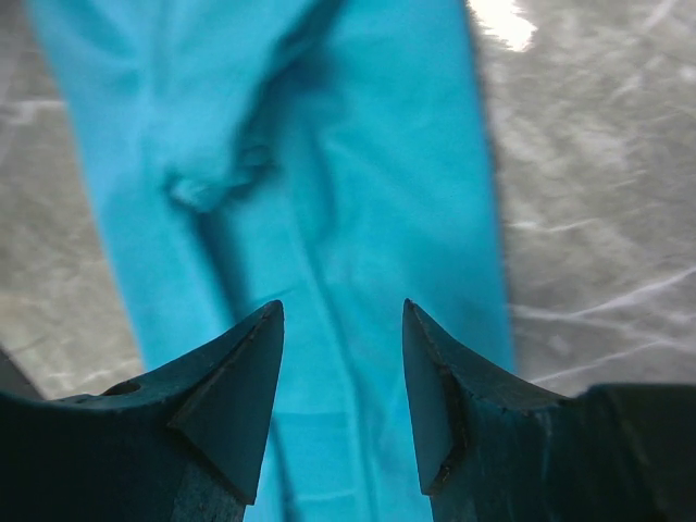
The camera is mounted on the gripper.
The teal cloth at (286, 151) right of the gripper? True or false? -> False
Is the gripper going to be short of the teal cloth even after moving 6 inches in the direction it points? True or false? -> False
